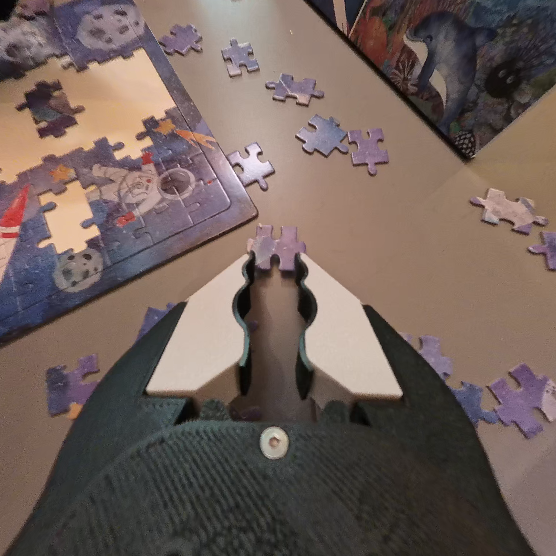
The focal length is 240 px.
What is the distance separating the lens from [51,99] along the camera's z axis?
0.20 meters

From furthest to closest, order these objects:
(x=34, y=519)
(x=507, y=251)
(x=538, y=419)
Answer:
(x=507, y=251), (x=538, y=419), (x=34, y=519)

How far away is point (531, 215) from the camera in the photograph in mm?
169

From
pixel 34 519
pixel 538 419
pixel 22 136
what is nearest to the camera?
pixel 34 519

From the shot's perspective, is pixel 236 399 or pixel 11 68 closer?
pixel 236 399

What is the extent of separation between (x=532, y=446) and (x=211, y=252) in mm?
219

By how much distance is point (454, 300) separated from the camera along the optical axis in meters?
0.16

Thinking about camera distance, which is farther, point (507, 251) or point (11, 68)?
point (11, 68)

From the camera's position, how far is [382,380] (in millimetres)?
67

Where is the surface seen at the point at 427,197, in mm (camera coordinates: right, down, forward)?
(108, -59, 176)

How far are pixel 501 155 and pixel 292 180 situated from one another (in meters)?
0.16

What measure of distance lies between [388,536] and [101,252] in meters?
0.20

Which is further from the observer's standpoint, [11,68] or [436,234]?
[11,68]

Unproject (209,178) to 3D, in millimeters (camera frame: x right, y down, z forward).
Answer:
(-53, -76, 183)

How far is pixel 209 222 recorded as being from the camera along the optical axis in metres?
0.17

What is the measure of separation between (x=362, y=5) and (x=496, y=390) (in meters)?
0.30

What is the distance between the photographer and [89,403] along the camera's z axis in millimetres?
60

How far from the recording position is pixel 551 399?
0.459 ft

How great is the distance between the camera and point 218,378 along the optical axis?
0.07 m

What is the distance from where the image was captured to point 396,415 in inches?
2.34

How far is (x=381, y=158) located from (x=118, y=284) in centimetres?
21.2

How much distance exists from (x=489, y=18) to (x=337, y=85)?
98 mm

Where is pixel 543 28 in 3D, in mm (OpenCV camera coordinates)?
(145, -137, 133)
